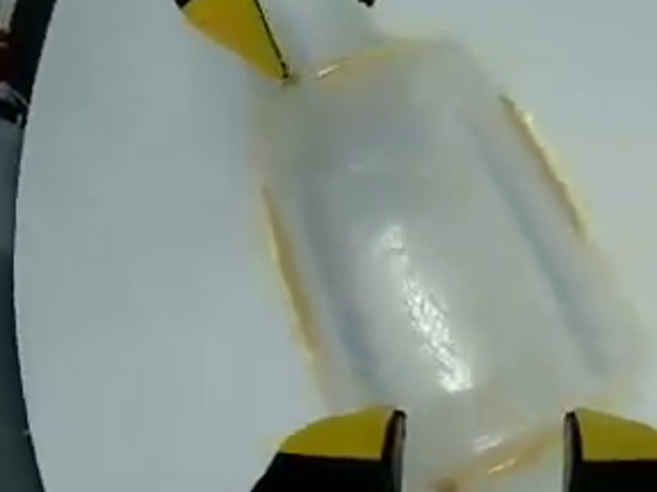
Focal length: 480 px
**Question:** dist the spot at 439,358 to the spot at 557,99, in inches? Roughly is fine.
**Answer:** Approx. 6 inches.

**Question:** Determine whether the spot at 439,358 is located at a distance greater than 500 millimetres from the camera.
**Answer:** No.

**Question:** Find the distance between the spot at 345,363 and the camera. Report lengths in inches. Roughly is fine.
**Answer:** Approx. 9 inches.

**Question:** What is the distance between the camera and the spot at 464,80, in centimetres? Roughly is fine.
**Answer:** Approx. 27 centimetres.

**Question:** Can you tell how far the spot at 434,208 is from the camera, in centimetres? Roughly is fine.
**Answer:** Approx. 25 centimetres.

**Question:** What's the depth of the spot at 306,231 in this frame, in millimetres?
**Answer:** Approx. 265 millimetres.

